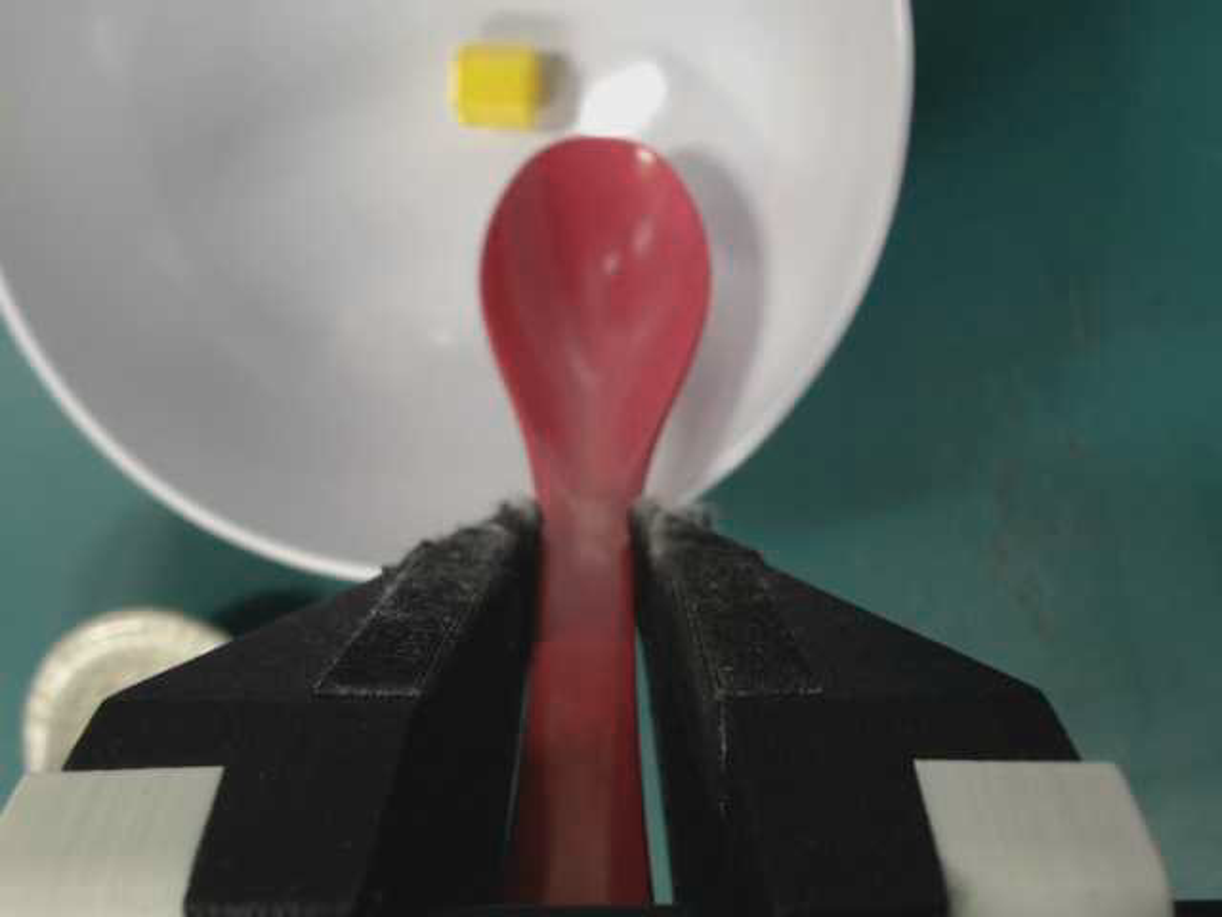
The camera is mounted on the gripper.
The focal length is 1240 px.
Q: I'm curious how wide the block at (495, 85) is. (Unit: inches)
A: 0.7 in.
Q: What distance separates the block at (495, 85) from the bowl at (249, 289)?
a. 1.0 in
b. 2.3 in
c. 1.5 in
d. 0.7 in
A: b. 2.3 in
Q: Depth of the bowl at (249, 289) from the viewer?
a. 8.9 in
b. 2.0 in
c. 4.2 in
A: a. 8.9 in
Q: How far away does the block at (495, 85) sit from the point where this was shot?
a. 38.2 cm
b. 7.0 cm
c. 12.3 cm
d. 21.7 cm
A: d. 21.7 cm
